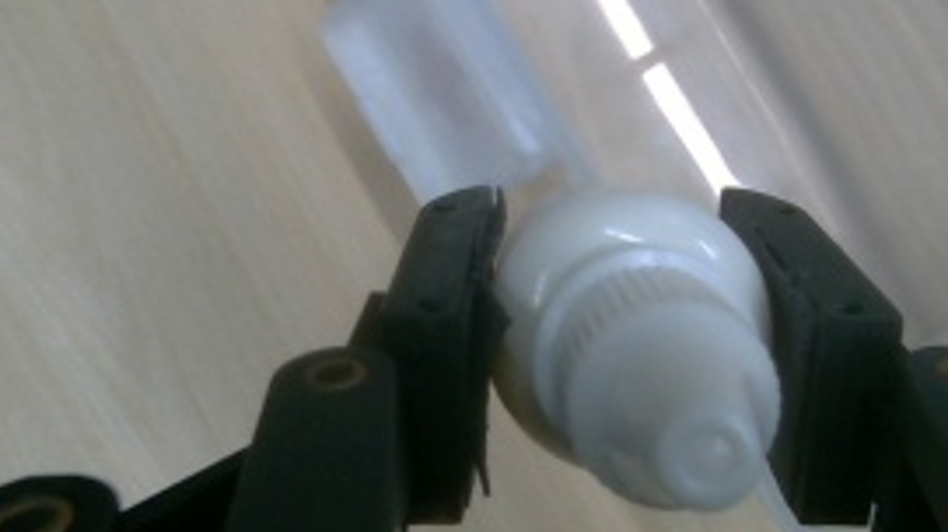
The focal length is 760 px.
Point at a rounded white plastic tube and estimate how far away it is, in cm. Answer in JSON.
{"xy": [634, 358], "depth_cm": 6.9}
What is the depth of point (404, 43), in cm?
20.2
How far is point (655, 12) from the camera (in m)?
0.270
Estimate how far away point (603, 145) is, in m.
0.268
